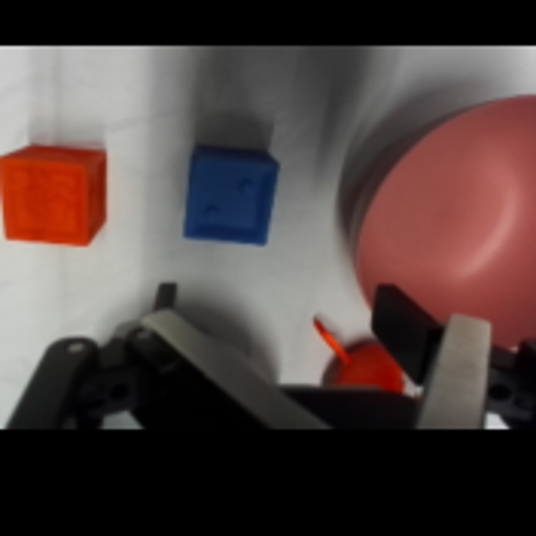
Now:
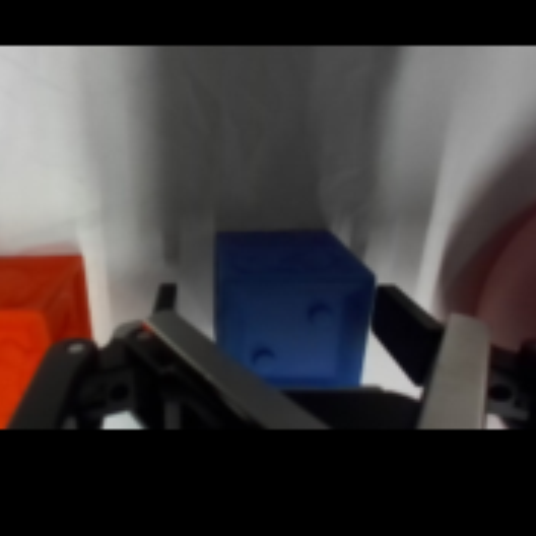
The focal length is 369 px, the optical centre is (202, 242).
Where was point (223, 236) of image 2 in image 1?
[198, 146]
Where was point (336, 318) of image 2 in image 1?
[256, 189]
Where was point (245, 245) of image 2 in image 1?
[210, 150]
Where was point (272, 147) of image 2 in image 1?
[234, 91]
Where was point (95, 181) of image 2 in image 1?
[120, 101]
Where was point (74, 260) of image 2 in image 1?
[101, 153]
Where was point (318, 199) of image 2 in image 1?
[261, 129]
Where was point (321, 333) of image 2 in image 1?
[246, 199]
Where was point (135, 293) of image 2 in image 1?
[138, 182]
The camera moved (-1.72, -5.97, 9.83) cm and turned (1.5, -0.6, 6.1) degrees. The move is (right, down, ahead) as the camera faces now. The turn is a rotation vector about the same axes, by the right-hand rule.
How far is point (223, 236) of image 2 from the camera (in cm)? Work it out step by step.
Same point in image 1: (198, 146)
Lens distortion: small
With the camera's turn undone = (198, 146) rotated by (-1.5, 0.6, -6.1) degrees = (192, 157)
Parallax in y = 157 - 236 = -79 px
Pixels from centre = 157 - 242 = -85 px
Depth = (focal length * move down - pixels from centre * move ahead) / parallax = (369 * (-5.97) - (-85) * 9.83) / (-79) = (-2202.93 - (-835.55)) / (-79) = -1367.38 / (-79) = 17.3 cm
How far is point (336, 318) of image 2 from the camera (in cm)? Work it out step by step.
Same point in image 1: (256, 189)
Lens distortion: small
With the camera's turn undone = (256, 189) rotated by (-1.5, 0.6, -6.1) degrees = (254, 193)
Parallax in y = 193 - 318 = -125 px
Pixels from centre = 193 - 242 = -49 px
Depth = (focal length * move down - pixels from centre * move ahead) / parallax = (369 * (-5.97) - (-49) * 9.83) / (-125) = (-2202.93 - (-481.67)) / (-125) = -1721.26 / (-125) = 13.8 cm
